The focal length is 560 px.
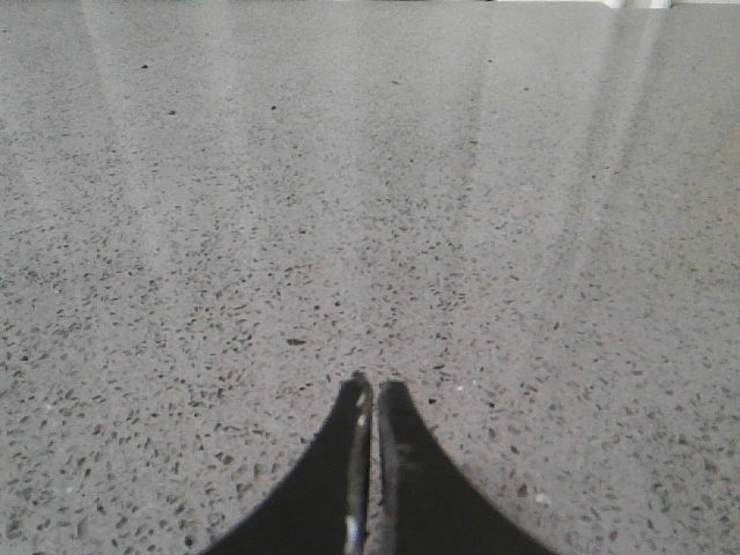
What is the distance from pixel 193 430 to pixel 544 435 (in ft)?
0.325

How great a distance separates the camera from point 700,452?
158mm

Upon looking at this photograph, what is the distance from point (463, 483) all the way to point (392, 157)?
0.789 feet

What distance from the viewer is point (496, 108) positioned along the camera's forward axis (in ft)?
1.178

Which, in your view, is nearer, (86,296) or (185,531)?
(185,531)

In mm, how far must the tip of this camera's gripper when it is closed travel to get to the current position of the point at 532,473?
59

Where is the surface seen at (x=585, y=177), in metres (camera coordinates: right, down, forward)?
(0.106, -0.044, 0.286)

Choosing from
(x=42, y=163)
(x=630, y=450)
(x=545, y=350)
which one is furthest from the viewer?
(x=42, y=163)

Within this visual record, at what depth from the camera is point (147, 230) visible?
9.46 inches

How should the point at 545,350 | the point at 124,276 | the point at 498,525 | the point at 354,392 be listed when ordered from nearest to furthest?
the point at 498,525 → the point at 354,392 → the point at 545,350 → the point at 124,276

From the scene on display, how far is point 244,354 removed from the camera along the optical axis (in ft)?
0.604

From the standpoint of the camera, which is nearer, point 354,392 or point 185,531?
point 354,392

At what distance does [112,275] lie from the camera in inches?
8.48

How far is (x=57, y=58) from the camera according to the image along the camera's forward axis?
0.416m

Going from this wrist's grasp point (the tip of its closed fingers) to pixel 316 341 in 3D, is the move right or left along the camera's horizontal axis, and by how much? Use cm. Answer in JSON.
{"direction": "left", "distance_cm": 2.0}

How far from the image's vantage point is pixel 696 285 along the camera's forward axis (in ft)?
0.716

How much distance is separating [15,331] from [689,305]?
23.6 cm

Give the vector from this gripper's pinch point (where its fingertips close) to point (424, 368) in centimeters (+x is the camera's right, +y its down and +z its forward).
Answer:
(1.5, 0.1, 6.4)

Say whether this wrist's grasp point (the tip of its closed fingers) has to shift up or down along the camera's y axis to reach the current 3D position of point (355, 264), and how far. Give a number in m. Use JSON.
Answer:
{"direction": "up", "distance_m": 0.032}

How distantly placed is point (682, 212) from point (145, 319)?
23.3 centimetres

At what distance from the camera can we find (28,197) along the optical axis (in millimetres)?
260

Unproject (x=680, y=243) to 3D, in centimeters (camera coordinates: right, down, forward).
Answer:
(12.9, -0.9, 24.1)

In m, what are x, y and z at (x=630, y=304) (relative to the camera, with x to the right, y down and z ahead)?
(0.094, 0.014, 0.208)

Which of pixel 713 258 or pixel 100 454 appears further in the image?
pixel 713 258

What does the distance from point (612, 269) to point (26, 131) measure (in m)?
0.311

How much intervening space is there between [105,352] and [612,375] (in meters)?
0.162

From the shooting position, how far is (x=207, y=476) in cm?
14.9
